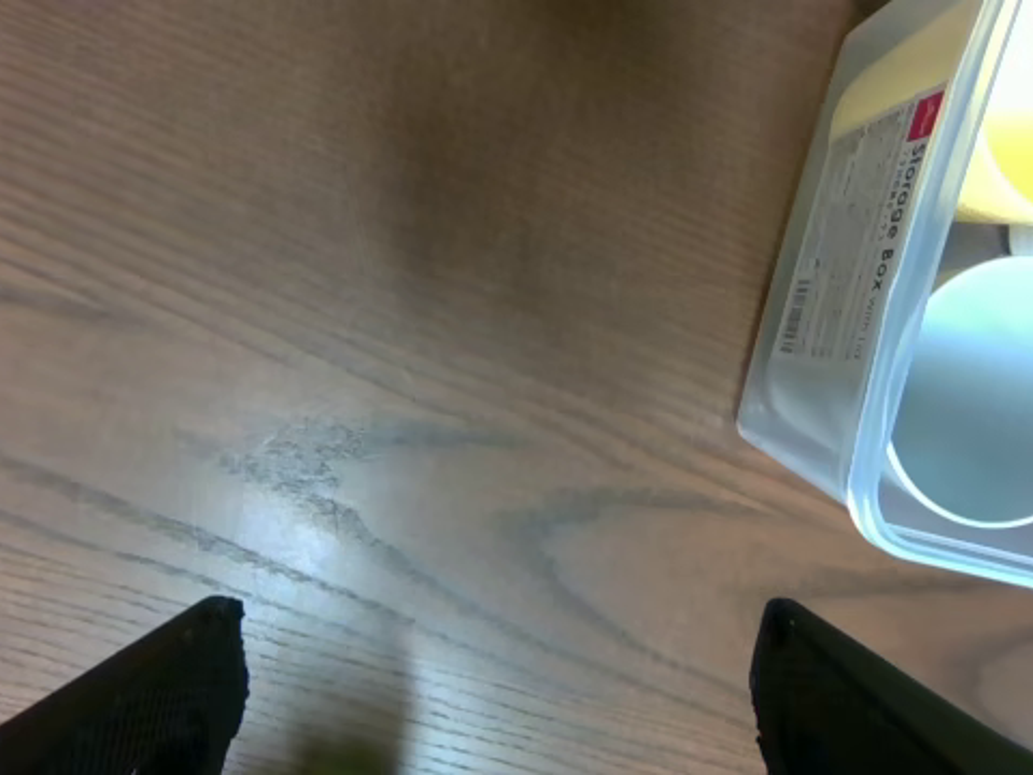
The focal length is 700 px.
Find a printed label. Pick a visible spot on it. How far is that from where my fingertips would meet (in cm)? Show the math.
Where the fingertips would meet: pixel (482, 637), depth ~ 9.5 cm
Printed label: pixel (855, 235), depth ~ 20.6 cm
Ahead = object depth - fingertip depth = 20.6 - 9.5 = 11.1 cm
Right of the fingertips ~ 10.9 cm
Down from the fingertips ~ -7.9 cm
Total distance = sqrt(ahead**2 + right**2 + down**2) = sqrt(11.1**2 + 10.9**2 + (-7.9)**2) = 17.4 cm
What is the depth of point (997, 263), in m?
0.187
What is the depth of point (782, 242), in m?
0.270
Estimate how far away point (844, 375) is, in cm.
19.4
